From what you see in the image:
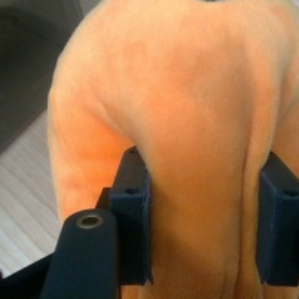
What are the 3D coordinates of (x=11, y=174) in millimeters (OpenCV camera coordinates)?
(-87, 16, 208)

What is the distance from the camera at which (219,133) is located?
0.086m

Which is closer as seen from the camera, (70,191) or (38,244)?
(70,191)

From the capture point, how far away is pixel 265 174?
85mm

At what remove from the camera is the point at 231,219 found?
0.087 metres

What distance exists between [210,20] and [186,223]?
0.189ft

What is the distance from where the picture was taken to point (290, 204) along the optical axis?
7.4cm

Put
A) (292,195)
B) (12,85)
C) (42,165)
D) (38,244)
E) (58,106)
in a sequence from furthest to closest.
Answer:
(12,85), (42,165), (38,244), (58,106), (292,195)

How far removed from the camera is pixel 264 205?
0.082 m

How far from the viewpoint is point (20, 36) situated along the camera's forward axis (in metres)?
0.269

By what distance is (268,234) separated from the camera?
3.09 inches

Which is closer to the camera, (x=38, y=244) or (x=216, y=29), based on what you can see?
(x=216, y=29)

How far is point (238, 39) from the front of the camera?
0.090 m

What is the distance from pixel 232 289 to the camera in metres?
0.089

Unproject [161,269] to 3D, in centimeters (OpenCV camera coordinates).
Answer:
(0.3, 3.4, 9.0)

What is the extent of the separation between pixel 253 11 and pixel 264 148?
41 mm

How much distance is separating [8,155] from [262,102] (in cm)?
17.8

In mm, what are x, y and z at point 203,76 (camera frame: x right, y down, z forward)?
(15, -20, 87)

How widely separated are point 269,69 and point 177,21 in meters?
0.029

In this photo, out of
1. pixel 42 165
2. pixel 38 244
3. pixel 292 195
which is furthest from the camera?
pixel 42 165

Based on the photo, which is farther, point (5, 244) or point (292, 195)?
point (5, 244)
